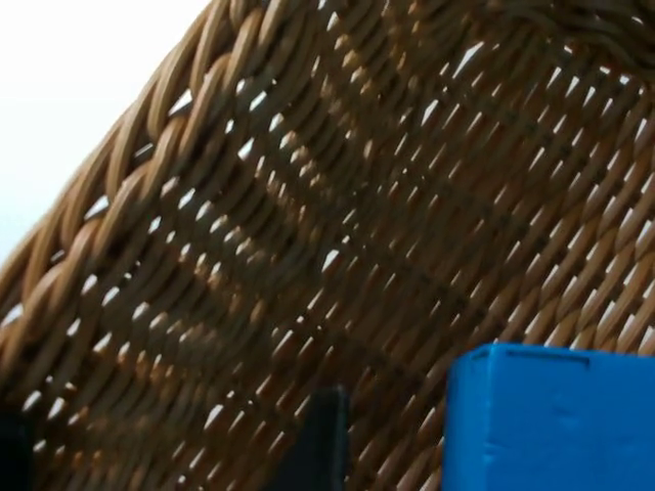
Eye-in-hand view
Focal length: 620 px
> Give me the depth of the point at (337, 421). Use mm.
101 millimetres
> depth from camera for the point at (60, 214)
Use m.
0.112 metres
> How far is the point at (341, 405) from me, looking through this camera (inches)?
4.2 inches
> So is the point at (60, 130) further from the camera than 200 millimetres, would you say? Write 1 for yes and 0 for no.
1
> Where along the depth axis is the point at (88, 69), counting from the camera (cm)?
34.4 centimetres
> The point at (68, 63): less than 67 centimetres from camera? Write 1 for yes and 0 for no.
1
